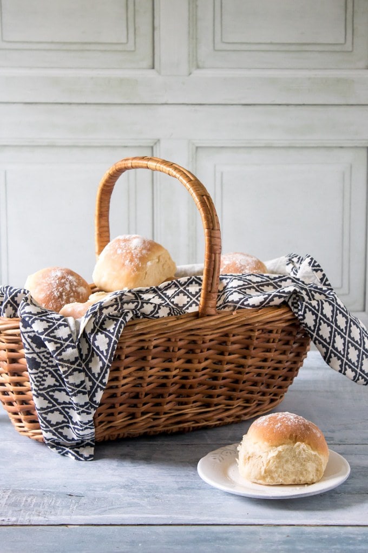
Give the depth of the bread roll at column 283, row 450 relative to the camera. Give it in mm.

927 millimetres from the camera.

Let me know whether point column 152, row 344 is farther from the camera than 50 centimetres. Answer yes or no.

yes

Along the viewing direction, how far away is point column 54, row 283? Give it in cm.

Point column 54, row 283 sits about 120.2 centimetres away.

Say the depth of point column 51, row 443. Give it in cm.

Depth: 104.9 centimetres.

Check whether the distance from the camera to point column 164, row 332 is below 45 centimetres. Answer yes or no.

no

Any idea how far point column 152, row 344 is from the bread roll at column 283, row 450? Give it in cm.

The distance is about 20.2 centimetres.

